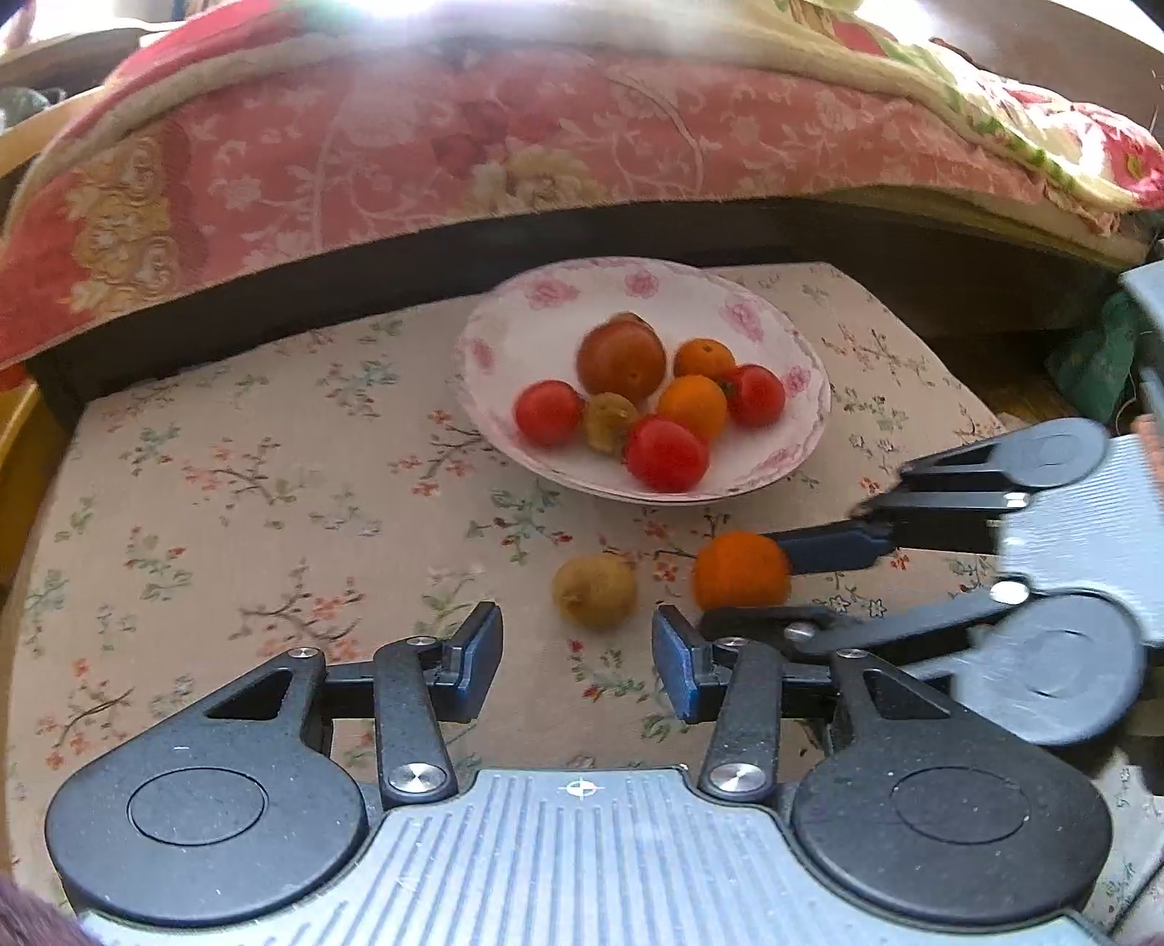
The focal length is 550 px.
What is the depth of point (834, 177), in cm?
34.7
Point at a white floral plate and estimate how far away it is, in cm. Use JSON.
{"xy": [772, 313], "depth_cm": 27.6}
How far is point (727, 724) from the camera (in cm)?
7.5
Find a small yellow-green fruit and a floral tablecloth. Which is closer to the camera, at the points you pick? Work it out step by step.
Small yellow-green fruit: pixel (595, 590), depth ≈ 18.4 cm
Floral tablecloth: pixel (219, 510), depth ≈ 21.3 cm
Compare the depths: 18.4 < 21.3
Closer: small yellow-green fruit
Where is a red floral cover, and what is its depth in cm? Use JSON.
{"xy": [437, 161], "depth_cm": 26.5}
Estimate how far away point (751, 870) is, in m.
0.042
